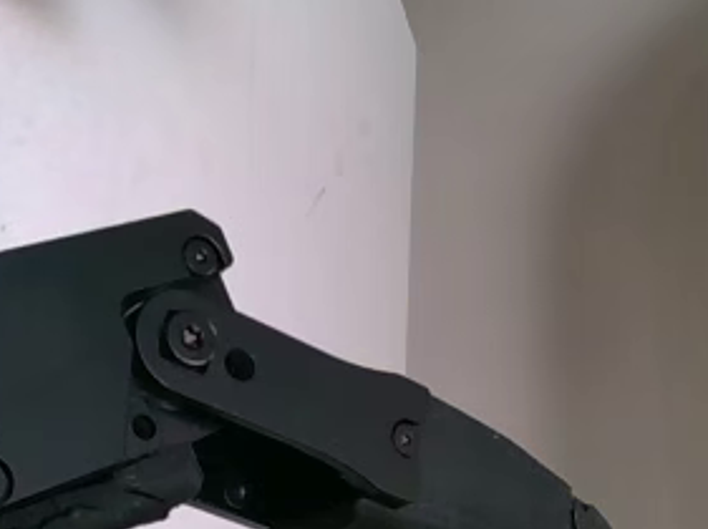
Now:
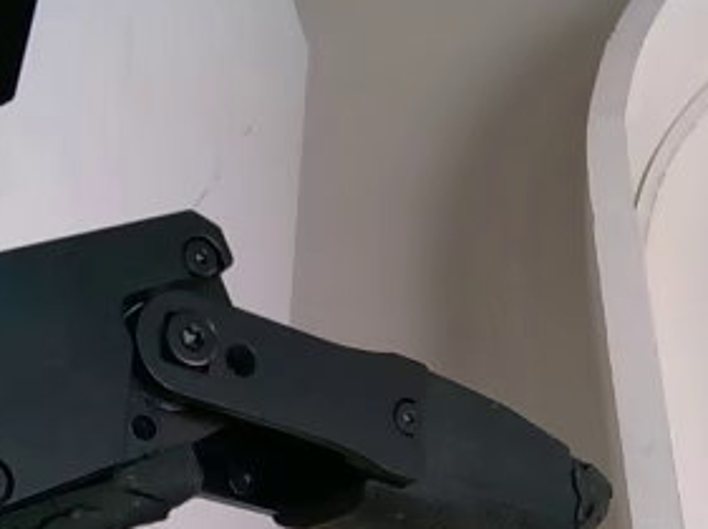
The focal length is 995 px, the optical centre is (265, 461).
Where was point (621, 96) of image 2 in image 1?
out of view
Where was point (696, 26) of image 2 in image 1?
out of view
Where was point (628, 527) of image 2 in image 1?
out of view
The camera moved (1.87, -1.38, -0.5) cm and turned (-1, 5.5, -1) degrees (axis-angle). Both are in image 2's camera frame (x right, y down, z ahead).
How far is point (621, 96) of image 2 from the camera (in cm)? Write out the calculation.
In image 1: out of view, so can't triangulate
Depth by eye ≈ 85.0 cm
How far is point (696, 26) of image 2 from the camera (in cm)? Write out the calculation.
In image 1: out of view, so can't triangulate
Depth by eye ≈ 97.0 cm
